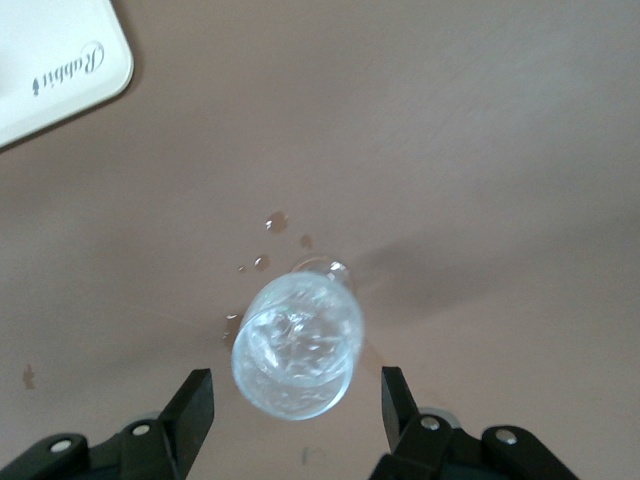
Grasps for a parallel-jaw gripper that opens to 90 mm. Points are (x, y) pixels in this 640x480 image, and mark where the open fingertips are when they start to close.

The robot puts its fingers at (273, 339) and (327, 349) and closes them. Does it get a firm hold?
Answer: No

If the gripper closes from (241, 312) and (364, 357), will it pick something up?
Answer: Yes

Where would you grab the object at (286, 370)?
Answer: [[242, 308], [363, 360]]

